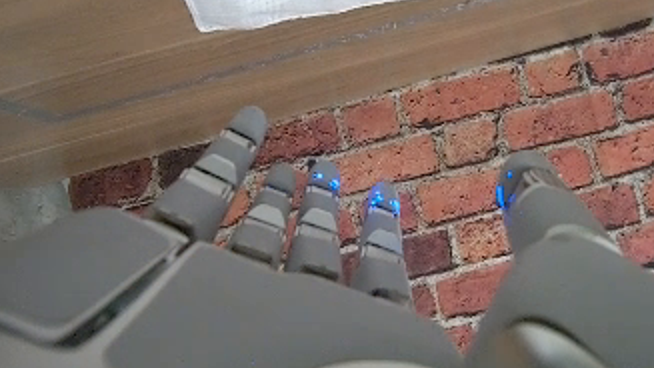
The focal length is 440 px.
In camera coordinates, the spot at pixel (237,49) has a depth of forty centimetres.
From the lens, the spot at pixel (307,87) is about fifty-six centimetres away.
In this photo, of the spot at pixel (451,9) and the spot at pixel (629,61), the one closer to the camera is the spot at pixel (451,9).
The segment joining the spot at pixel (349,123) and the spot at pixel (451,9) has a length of twenty-nine centimetres.
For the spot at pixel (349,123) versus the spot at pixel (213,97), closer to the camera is the spot at pixel (213,97).
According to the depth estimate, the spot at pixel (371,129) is sixty-nine centimetres from the camera.
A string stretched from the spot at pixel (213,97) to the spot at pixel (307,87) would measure twelve centimetres.
